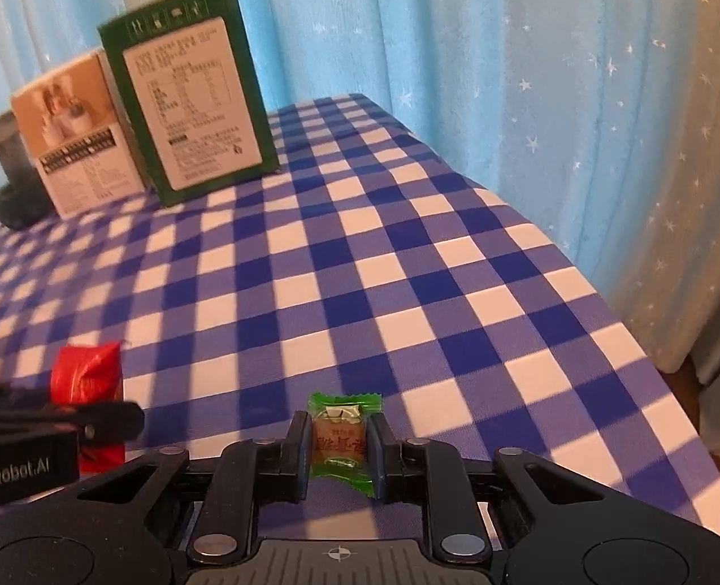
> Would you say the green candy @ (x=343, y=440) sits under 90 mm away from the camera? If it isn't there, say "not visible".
no
